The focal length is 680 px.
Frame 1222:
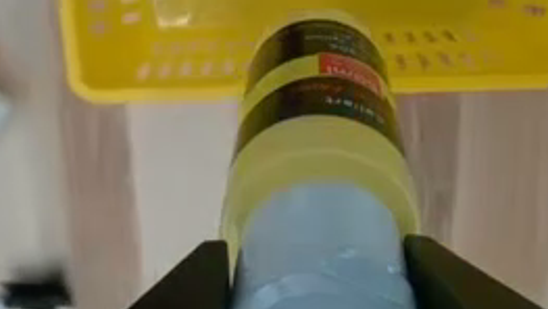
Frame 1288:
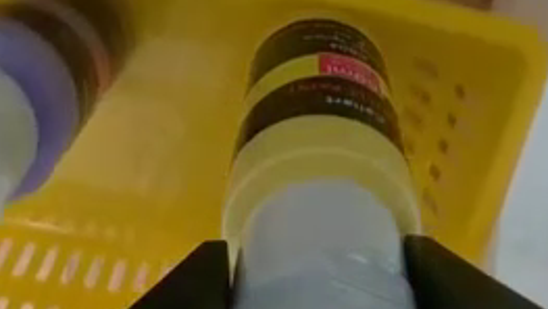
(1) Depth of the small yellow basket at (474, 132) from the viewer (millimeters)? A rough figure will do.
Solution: 153
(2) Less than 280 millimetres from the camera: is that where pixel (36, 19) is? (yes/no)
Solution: yes
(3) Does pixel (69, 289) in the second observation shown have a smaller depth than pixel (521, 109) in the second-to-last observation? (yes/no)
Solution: yes
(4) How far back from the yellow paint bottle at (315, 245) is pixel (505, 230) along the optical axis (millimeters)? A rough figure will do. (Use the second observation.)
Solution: 120
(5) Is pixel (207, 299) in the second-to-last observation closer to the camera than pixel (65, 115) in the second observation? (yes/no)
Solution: yes
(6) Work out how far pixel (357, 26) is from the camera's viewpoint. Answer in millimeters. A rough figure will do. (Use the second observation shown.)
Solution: 162
